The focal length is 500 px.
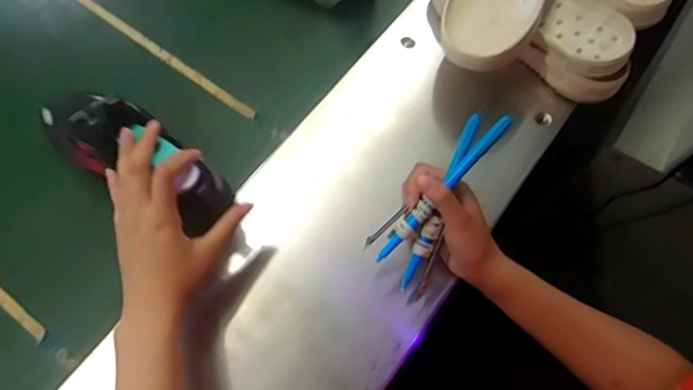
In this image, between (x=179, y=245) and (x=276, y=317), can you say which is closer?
(x=179, y=245)

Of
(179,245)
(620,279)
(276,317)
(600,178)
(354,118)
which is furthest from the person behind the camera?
(620,279)

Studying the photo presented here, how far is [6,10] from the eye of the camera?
0.667 meters

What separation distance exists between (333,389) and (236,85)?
0.364 meters

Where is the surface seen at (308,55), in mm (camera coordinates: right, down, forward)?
(-46, -169, 608)

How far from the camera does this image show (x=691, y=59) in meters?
0.695

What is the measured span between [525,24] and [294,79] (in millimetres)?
263

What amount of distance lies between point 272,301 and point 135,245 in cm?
13.6

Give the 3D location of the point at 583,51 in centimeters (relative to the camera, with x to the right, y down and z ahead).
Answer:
(24.7, -15.0, 52.4)

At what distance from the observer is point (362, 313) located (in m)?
0.482

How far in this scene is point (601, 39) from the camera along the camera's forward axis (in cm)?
52.8

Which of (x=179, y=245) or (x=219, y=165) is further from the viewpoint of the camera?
(x=219, y=165)

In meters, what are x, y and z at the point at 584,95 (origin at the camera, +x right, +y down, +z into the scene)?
(0.257, -0.108, 0.542)

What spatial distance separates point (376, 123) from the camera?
57.8 centimetres

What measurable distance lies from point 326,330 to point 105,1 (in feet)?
1.712

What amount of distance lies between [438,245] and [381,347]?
11.0cm

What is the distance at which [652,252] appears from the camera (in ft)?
2.256

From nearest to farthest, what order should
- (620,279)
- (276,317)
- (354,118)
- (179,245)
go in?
(179,245), (276,317), (354,118), (620,279)

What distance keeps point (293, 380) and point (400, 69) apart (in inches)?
14.28

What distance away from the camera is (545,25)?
1.803 ft

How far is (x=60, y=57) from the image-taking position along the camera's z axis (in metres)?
0.657

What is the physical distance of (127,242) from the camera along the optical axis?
417 millimetres

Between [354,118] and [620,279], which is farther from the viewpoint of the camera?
[620,279]
